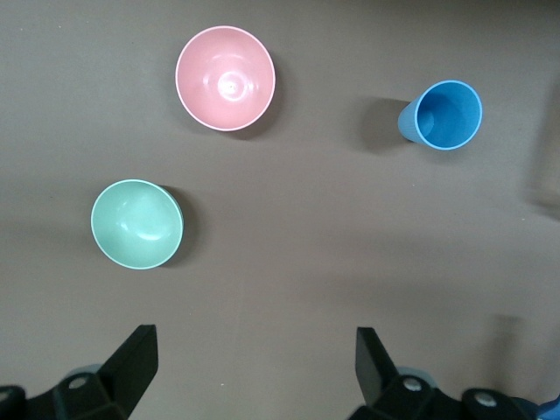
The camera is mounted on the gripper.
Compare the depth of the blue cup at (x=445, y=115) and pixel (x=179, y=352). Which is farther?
Pixel (x=179, y=352).

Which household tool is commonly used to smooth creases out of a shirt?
A clothes iron

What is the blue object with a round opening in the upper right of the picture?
A cup

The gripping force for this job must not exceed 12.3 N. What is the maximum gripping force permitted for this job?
12.3 N

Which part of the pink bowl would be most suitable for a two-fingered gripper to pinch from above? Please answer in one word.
Rim

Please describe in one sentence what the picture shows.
A pink bowl, a mint green bowl and a blue cup rest on a plain grey surface, with two black gripper fingers visible at the bottom edge.

